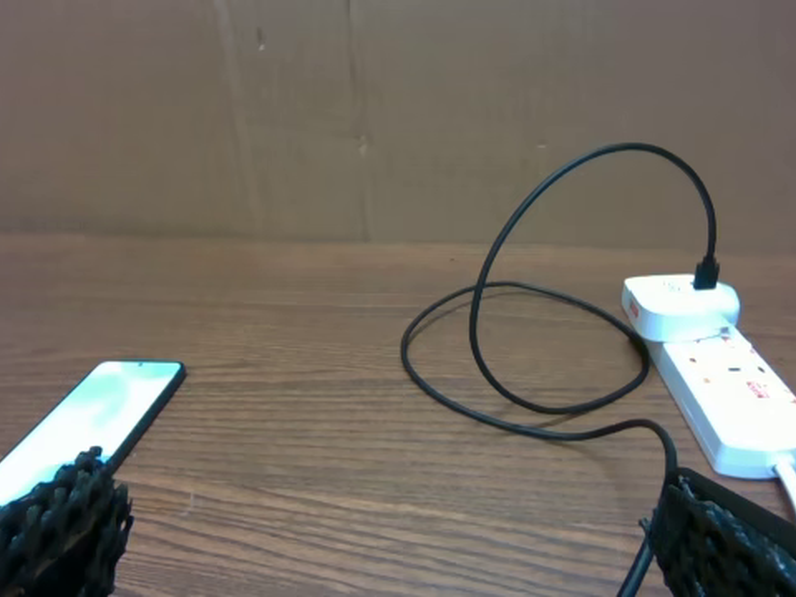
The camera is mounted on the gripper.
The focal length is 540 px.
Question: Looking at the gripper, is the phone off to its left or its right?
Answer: Left

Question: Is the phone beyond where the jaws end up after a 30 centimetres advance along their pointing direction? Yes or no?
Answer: No

